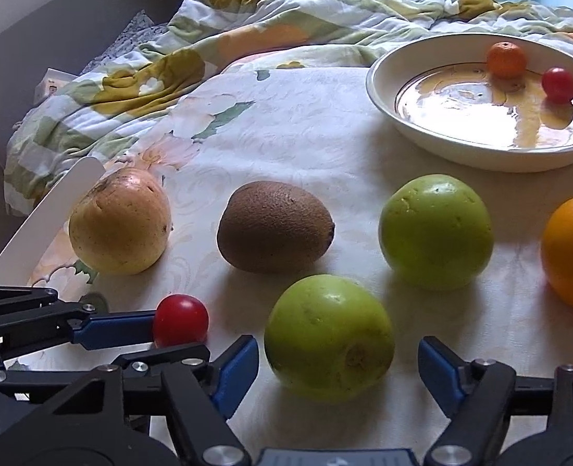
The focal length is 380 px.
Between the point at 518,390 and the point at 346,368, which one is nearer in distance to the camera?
the point at 518,390

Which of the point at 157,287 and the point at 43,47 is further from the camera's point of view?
the point at 43,47

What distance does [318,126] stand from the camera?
301 millimetres

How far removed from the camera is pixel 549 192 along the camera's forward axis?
195mm

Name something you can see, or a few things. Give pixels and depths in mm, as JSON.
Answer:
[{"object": "green apple", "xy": [329, 337], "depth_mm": 115}]

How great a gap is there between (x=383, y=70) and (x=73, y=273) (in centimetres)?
29.1

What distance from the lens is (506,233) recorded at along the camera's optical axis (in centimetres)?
18.7

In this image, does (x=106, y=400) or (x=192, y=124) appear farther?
(x=192, y=124)

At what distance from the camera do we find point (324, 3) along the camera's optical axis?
0.832m

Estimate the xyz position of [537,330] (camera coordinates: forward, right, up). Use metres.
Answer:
(0.146, 0.113, -0.044)

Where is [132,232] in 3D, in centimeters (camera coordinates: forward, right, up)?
(21.6, -9.1, 0.1)

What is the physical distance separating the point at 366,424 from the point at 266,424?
0.044 metres

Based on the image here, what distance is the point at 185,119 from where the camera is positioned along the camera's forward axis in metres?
0.381

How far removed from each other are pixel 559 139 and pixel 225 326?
0.810 ft

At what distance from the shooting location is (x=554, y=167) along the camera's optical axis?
0.626ft

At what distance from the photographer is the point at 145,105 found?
2.981ft

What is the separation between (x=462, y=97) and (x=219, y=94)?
252 mm

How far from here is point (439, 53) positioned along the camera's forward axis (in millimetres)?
306
